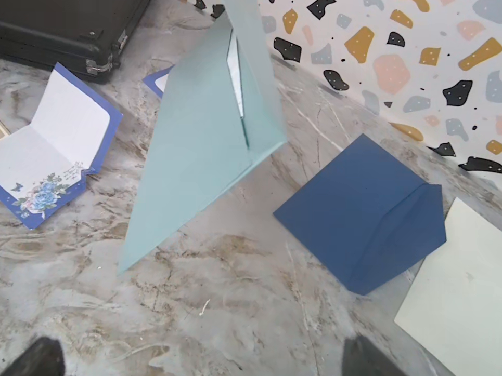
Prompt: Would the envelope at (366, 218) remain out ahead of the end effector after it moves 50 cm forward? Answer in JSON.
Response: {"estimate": false}

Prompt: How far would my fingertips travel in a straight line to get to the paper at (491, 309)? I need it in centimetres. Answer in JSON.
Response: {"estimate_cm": 44.5}

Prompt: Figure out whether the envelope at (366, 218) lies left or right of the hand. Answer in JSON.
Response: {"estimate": "right"}

